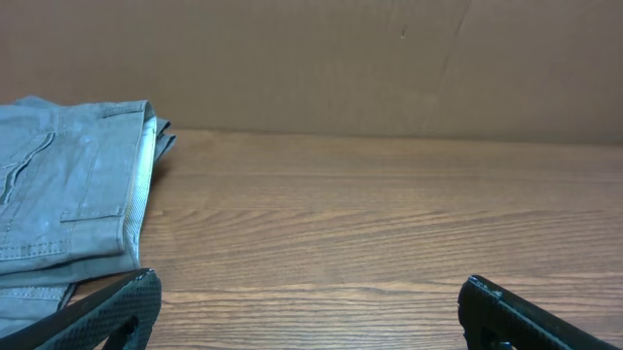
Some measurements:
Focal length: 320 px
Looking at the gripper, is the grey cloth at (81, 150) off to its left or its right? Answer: Left, as far as I can tell.
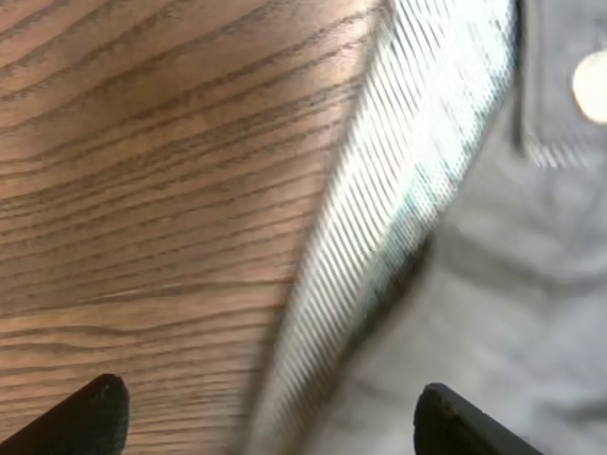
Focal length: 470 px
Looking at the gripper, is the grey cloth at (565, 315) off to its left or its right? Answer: Right, as far as I can tell.
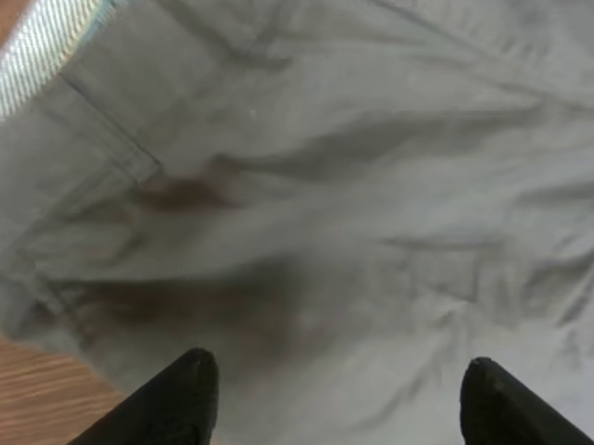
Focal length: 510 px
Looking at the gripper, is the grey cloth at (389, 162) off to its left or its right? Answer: Right, as far as I can tell.
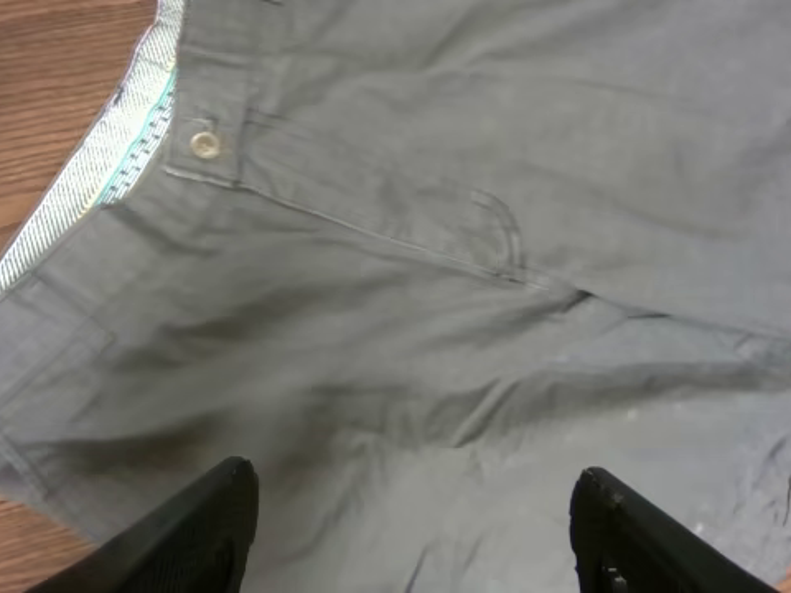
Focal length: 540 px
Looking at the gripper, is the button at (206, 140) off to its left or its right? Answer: Left, as far as I can tell.
